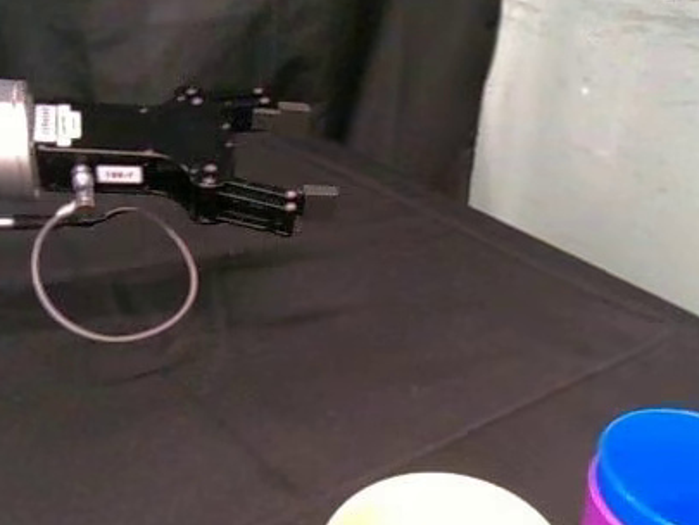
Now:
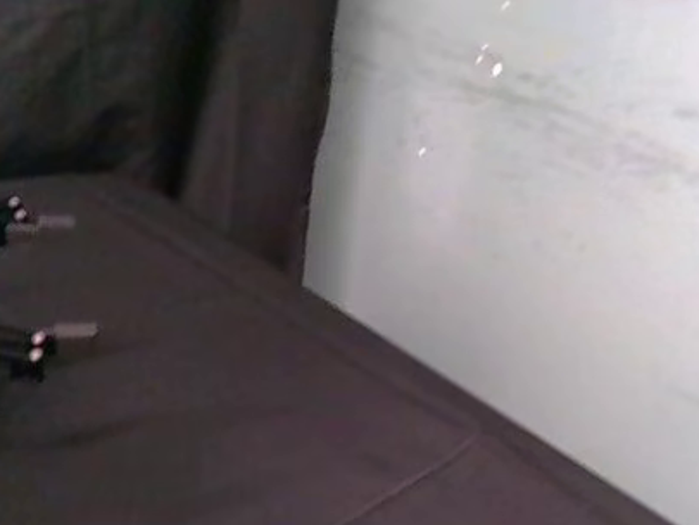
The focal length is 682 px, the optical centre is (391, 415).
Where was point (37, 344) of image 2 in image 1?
[290, 199]
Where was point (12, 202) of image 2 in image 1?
[257, 91]
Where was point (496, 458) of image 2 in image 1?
[692, 348]
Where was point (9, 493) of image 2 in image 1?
[246, 355]
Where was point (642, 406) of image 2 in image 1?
out of view
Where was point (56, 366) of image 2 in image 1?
[267, 266]
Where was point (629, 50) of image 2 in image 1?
out of view
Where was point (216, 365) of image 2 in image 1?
[409, 268]
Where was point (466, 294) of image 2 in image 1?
[629, 232]
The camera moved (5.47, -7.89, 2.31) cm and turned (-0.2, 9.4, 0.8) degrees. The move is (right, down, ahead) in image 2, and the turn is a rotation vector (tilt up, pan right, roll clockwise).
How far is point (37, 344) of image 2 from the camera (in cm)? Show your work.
Match in image 1: (290, 199)
Lens distortion: small
Corrected for the turn = (290, 199) rotated by (0.2, -9.4, -0.8) degrees = (168, 190)
Parallax in y = 190 - 344 = -154 px
Pixels from centre = 190 - 415 = -225 px
Depth = (focal length * move down - pixels from centre * move ahead) / parallax = (682 * (-7.89) - (-225) * 2.31) / (-154) = (-5380.98 - (-519.75)) / (-154) = -4861.23 / (-154) = 31.6 cm
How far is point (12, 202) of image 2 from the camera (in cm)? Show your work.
Match in image 1: (257, 91)
Lens distortion: small
Corrected for the turn = (257, 91) rotated by (0.2, -9.4, -0.8) degrees = (131, 75)
Parallax in y = 75 - 202 = -127 px
Pixels from centre = 75 - 415 = -340 px
Depth = (focal length * move down - pixels from centre * move ahead) / parallax = (682 * (-7.89) - (-340) * 2.31) / (-127) = (-5380.98 - (-785.4)) / (-127) = -4595.58 / (-127) = 36.2 cm
